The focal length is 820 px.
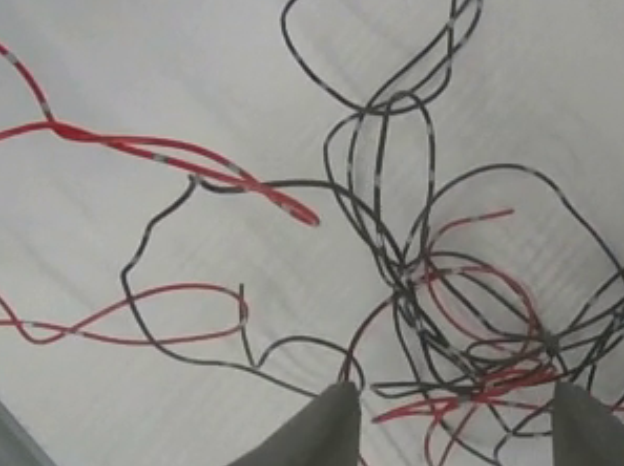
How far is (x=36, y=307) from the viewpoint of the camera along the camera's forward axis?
0.33 m

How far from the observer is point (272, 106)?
302mm

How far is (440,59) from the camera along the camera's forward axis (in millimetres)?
283

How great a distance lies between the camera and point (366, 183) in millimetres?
288

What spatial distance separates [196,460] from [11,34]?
0.17 m

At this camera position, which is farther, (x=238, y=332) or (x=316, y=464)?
(x=238, y=332)

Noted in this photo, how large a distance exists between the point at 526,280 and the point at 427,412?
0.06 metres

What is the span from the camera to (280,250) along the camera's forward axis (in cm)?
29.7

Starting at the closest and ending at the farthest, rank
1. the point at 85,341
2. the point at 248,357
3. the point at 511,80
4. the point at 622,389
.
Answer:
the point at 622,389 < the point at 511,80 < the point at 248,357 < the point at 85,341

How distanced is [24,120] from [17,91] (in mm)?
11

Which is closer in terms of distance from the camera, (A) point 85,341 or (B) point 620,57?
(B) point 620,57

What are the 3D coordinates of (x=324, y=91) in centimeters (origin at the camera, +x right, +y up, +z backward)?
(0.6, 5.0, -29.6)

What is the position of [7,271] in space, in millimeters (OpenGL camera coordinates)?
(-113, -15, -333)

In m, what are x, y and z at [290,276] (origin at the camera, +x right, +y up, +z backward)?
(-0.006, -0.015, -0.295)

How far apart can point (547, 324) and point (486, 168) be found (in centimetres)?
5.6

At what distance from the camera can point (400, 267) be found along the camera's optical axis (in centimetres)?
28.2

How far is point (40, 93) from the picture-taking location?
0.33 m

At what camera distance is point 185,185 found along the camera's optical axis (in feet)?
1.02

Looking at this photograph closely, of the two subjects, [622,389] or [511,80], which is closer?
[622,389]

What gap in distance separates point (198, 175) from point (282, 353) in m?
0.07

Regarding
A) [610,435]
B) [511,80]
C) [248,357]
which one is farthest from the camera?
[248,357]

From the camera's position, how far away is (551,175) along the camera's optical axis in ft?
0.88

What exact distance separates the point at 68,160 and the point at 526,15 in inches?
6.93
